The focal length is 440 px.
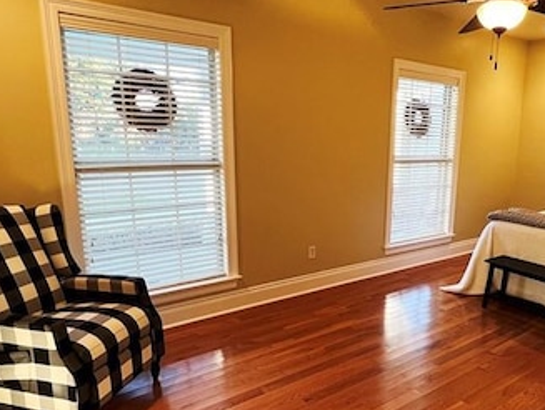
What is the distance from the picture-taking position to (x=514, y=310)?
3319 mm

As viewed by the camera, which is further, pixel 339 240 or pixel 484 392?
pixel 339 240

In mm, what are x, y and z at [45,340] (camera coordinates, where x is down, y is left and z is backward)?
(596, 950, -2101)

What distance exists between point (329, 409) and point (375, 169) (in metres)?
2.53

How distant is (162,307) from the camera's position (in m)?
3.36

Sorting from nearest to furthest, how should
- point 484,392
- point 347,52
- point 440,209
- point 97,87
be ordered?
point 484,392 → point 97,87 → point 347,52 → point 440,209

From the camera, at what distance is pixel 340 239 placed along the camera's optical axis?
163 inches

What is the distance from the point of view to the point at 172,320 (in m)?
3.40

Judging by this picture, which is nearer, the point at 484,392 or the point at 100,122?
the point at 484,392

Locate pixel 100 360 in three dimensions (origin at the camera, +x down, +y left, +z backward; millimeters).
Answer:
(718, 755, -2164)

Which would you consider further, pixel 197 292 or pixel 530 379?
pixel 197 292

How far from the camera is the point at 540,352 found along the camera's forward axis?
2.65 metres

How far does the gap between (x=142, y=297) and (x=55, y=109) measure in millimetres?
1231

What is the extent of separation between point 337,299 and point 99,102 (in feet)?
7.58

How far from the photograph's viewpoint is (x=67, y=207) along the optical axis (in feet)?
9.87

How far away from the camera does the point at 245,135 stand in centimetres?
351

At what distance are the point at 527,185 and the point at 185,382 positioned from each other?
480cm

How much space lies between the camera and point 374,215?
14.2 ft

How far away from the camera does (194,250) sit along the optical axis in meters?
3.48

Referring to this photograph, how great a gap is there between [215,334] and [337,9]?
2789mm

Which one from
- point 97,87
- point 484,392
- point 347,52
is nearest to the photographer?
point 484,392

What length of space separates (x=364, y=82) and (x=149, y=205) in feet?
7.03

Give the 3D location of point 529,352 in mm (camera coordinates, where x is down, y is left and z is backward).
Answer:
(986, -1713, -2661)
